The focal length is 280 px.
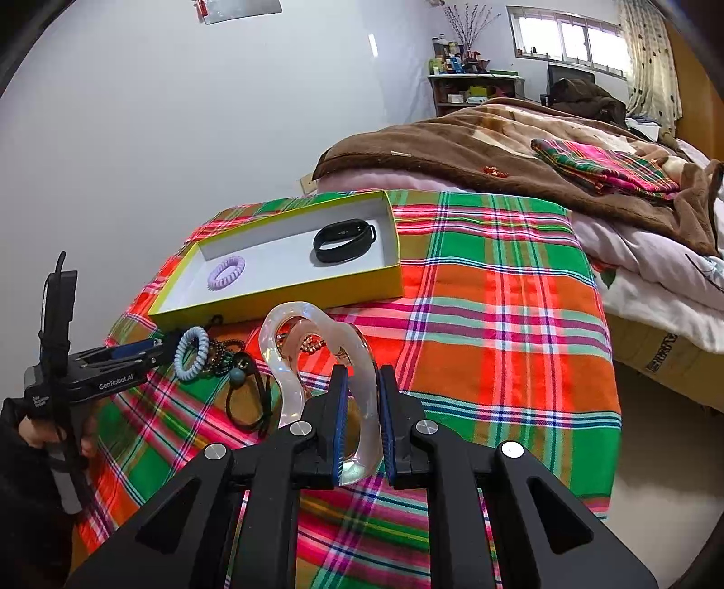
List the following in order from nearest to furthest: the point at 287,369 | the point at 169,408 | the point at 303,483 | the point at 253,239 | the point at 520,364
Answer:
the point at 303,483 < the point at 287,369 < the point at 520,364 < the point at 169,408 < the point at 253,239

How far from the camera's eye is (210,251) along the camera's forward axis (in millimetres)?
362

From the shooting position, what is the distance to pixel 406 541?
0.339ft

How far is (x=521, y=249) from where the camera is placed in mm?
236

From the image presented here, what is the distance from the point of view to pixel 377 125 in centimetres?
144.4

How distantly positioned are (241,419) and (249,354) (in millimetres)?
54

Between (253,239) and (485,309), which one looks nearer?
(485,309)

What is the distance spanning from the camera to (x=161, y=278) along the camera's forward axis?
37.2 centimetres

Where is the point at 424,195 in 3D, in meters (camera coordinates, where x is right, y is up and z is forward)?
(0.087, 0.146, 0.345)

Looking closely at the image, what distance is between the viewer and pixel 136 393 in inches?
8.41

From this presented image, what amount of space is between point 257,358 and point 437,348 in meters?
0.140

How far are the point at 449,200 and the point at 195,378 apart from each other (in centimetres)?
34.7

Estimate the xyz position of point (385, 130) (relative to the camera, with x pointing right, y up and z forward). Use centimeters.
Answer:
(6.1, 41.0, 56.5)

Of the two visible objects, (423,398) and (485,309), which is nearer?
(423,398)

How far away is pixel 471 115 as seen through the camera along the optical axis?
640mm

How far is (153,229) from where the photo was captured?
75.7cm

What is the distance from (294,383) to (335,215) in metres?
0.256
